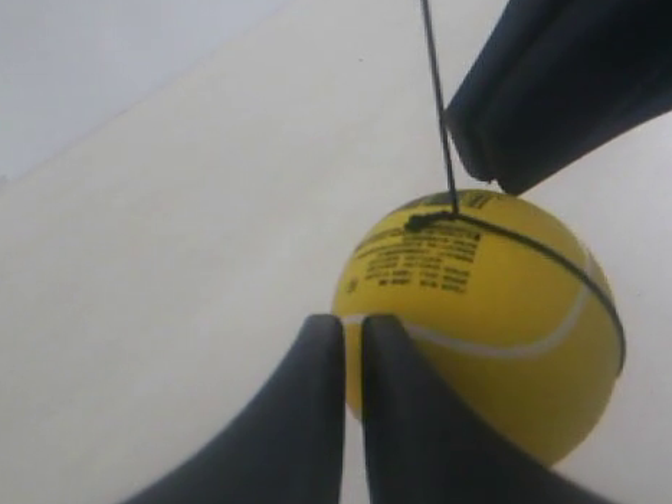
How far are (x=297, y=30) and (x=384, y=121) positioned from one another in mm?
235

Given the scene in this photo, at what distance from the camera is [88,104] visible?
633 millimetres

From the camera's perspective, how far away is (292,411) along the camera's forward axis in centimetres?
8.4

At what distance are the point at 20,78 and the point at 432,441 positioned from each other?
0.588 m

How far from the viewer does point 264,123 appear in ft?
1.980

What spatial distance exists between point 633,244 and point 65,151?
479mm

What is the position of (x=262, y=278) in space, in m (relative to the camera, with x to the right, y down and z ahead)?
(-0.046, 0.017, 0.450)

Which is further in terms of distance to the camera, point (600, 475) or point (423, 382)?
point (600, 475)

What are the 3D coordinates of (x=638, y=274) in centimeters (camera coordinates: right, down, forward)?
(16.5, 1.2, 38.5)

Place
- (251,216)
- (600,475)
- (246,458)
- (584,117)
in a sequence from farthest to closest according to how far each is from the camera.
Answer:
(251,216) → (600,475) → (584,117) → (246,458)

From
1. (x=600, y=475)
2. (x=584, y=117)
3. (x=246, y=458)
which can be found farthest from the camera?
(x=600, y=475)

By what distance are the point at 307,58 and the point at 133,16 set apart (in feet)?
0.538

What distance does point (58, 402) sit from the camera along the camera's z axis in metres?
0.408

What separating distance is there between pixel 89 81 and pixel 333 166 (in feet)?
0.817

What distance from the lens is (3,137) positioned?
585 mm

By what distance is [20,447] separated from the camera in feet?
1.278

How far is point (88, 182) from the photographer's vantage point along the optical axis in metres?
0.589

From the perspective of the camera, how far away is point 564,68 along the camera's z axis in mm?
135

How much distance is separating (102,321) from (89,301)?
25 millimetres

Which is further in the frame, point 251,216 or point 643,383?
point 251,216

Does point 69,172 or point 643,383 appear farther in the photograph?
point 69,172

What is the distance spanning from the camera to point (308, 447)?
0.076 m

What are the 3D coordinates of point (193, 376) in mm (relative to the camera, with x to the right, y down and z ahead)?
(-79, 68, 401)
